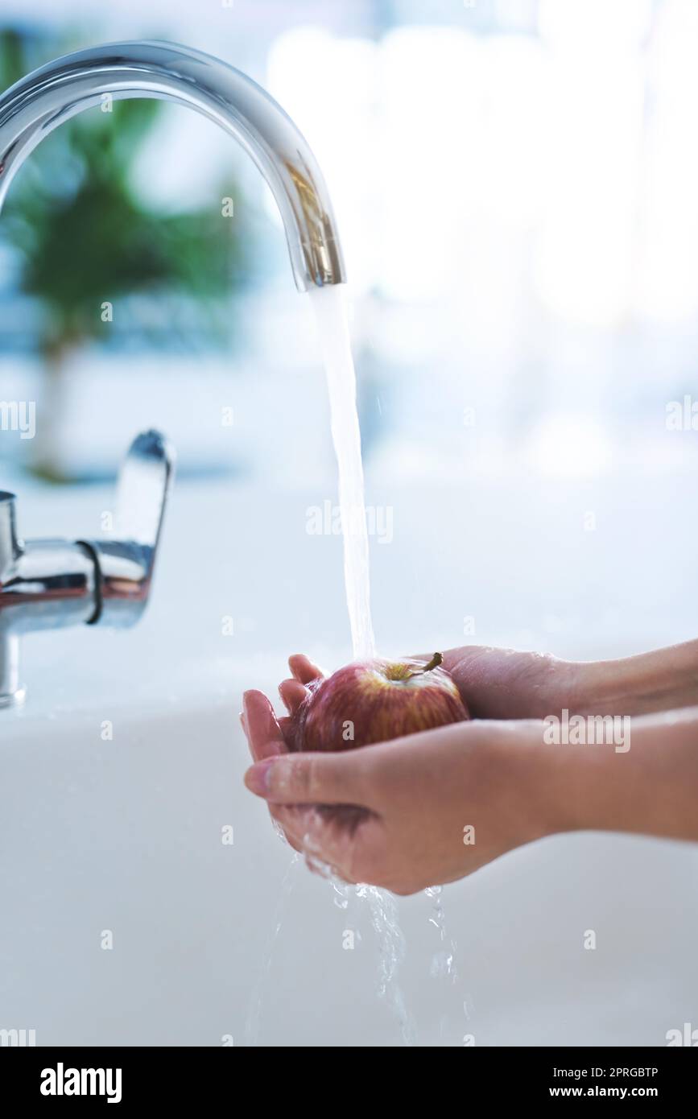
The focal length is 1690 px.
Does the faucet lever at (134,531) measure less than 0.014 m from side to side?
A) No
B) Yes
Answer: A
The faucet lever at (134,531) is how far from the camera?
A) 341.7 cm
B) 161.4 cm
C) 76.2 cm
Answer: C
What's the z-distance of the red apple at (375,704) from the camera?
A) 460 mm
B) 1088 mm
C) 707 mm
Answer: C
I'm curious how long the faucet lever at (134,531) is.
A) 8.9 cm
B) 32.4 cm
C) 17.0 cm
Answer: A
